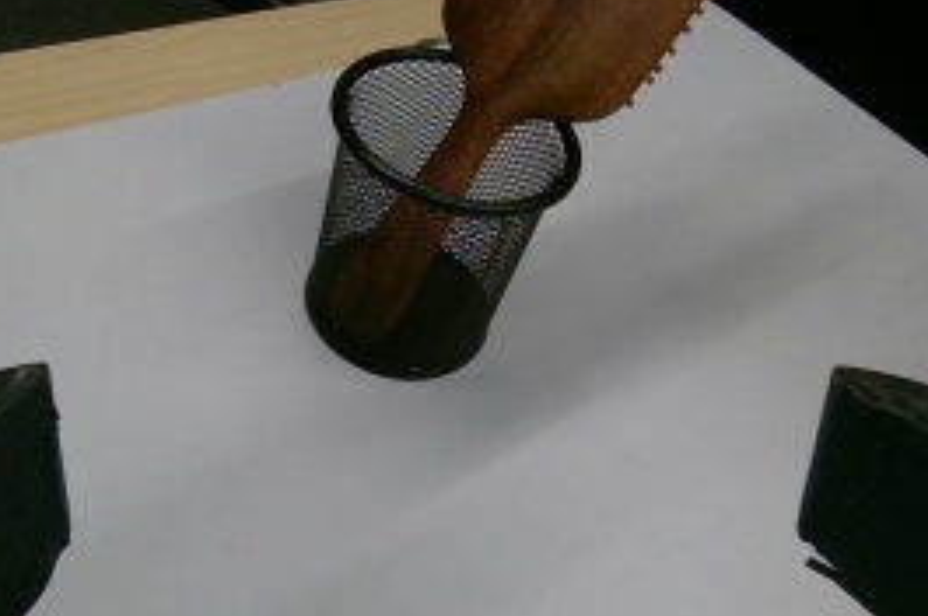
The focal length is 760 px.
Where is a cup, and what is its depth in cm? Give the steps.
Pixel: (397, 92)
Endpoints: (335, 171), (512, 270)
Apparent size = √((512 − 335)² + (270 − 171)²) = 203 px
True size ≈ 7.3 cm
Distance = focal length × true size ÷ apparent size = 760 × 7.3 ÷ 203 = 27.3 cm
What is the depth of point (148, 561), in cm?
25.3
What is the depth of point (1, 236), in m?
0.320
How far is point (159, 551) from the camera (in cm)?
25.6
